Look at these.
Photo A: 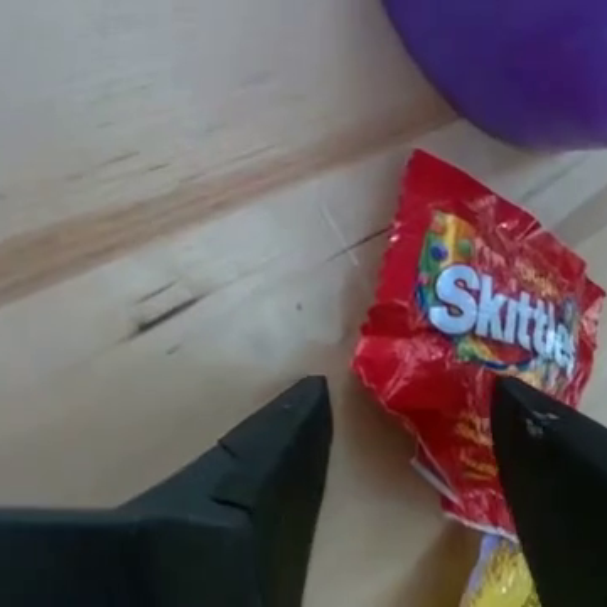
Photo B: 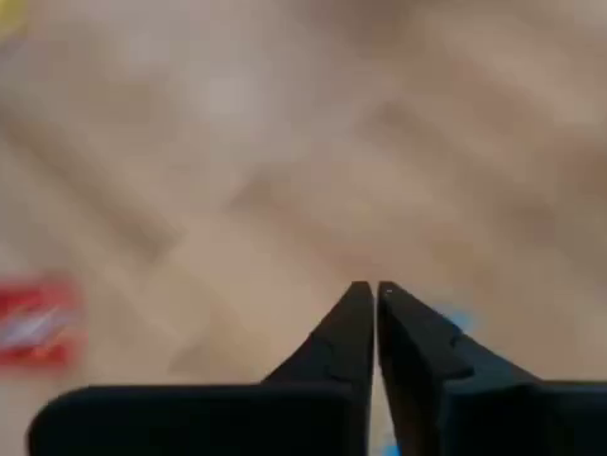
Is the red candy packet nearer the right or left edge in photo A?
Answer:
Right.
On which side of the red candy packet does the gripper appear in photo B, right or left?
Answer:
Right.
